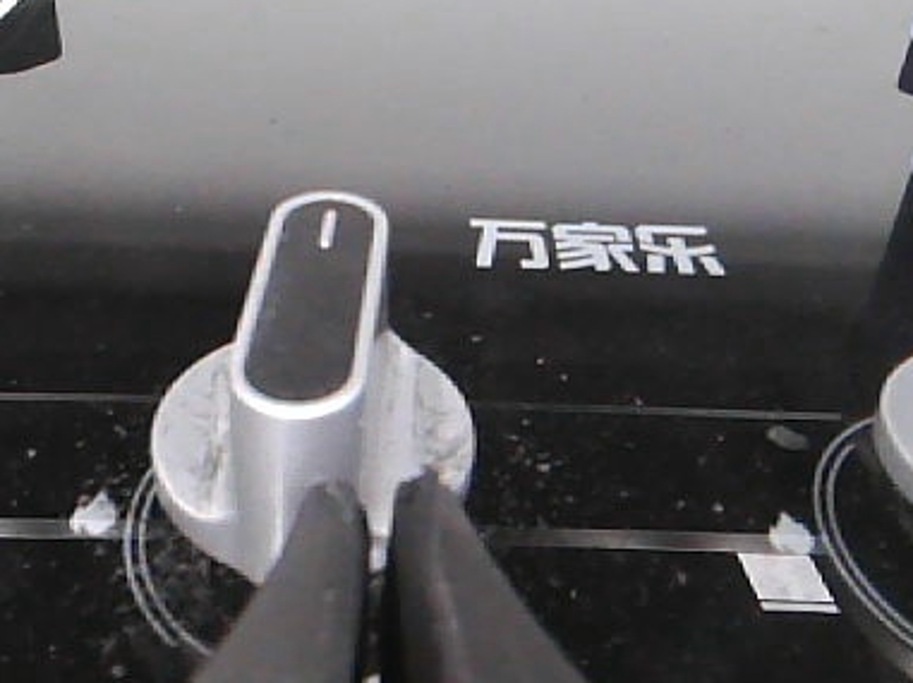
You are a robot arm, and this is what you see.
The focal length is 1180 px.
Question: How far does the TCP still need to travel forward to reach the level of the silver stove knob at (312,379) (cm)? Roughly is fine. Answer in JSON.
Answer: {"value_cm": 2}

